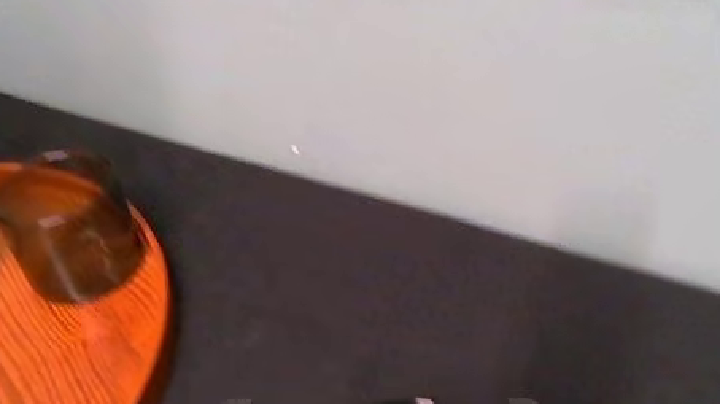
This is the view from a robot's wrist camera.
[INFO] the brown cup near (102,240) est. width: 6cm
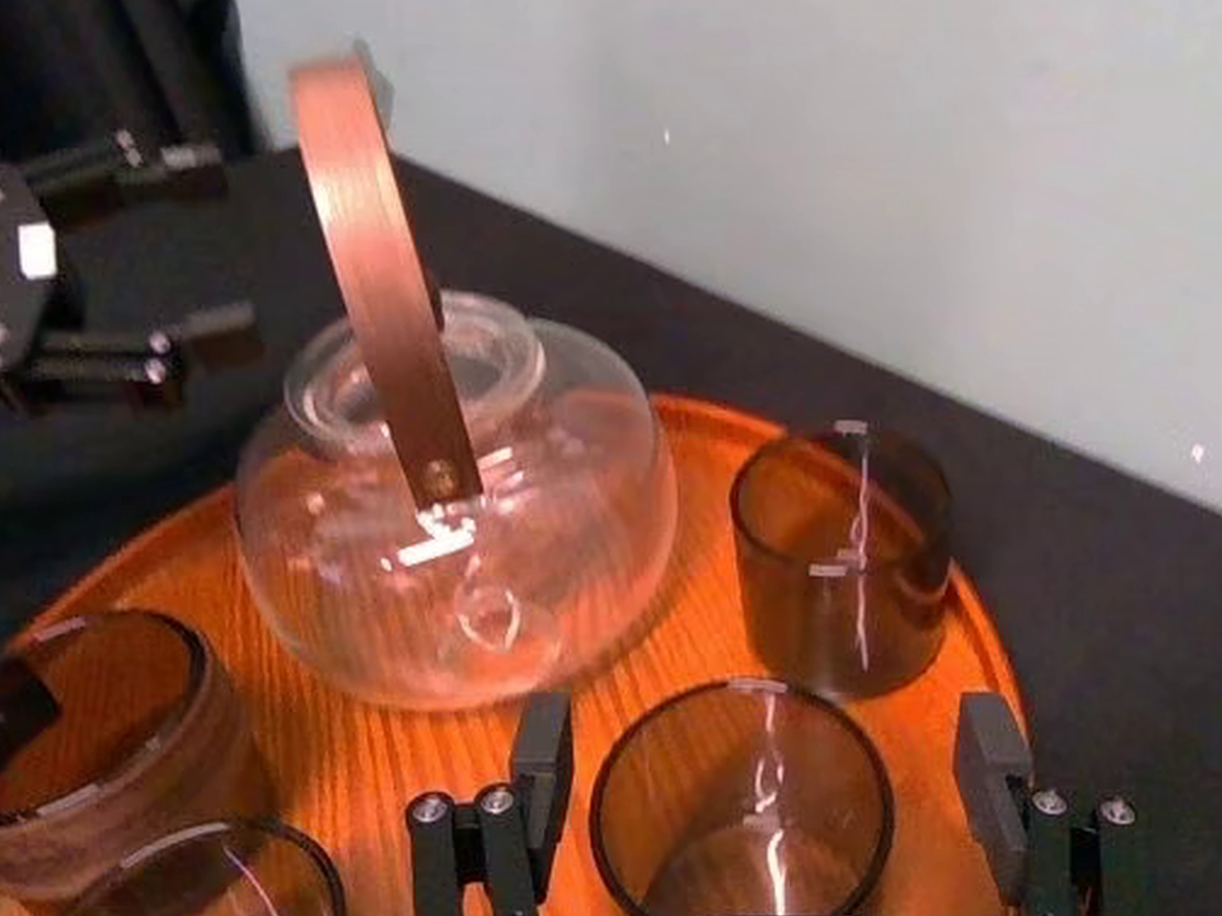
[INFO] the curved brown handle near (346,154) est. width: 2cm
